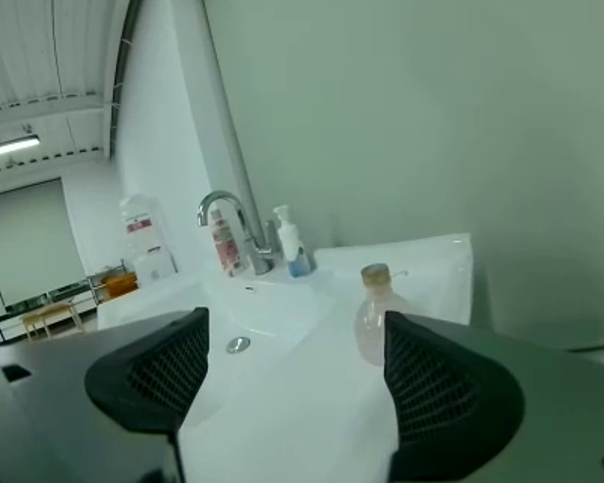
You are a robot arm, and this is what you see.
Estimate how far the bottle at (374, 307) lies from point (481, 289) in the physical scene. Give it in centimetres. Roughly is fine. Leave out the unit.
40

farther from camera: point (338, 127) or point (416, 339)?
point (338, 127)

